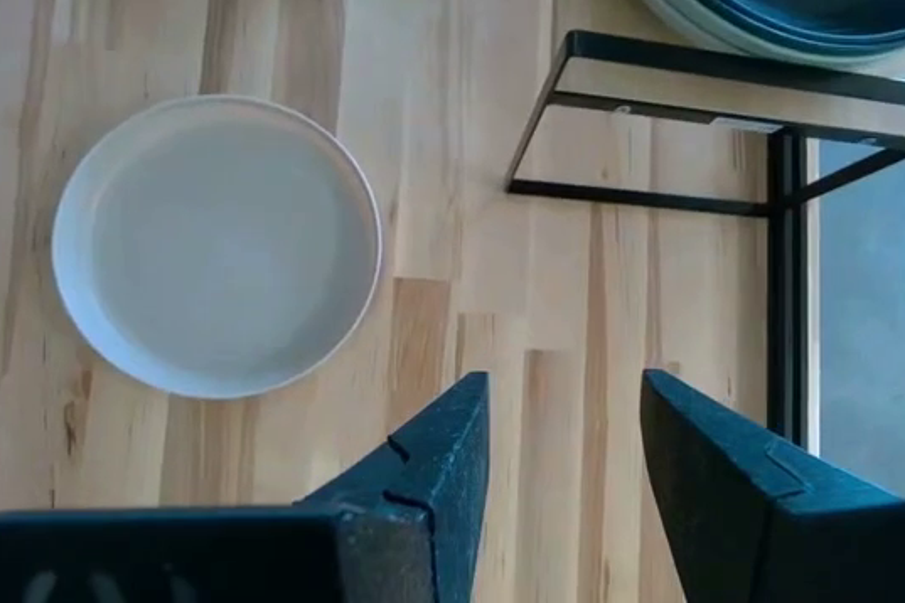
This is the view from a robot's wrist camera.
For the pale plate near (221,243), the width is 0.19 metres.
The camera sees the pale plate near (221,243) at a depth of 0.35 metres.
